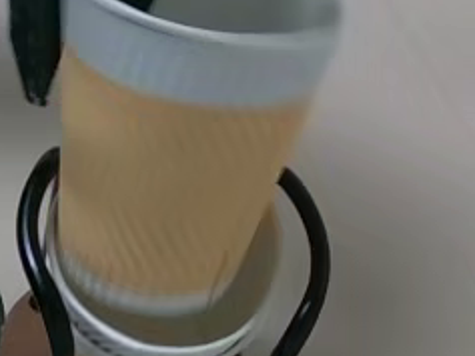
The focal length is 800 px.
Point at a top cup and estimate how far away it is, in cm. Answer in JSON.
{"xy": [187, 97], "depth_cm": 17.1}
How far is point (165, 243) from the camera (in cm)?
20.3
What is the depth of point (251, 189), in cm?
19.8
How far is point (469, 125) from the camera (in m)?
0.461
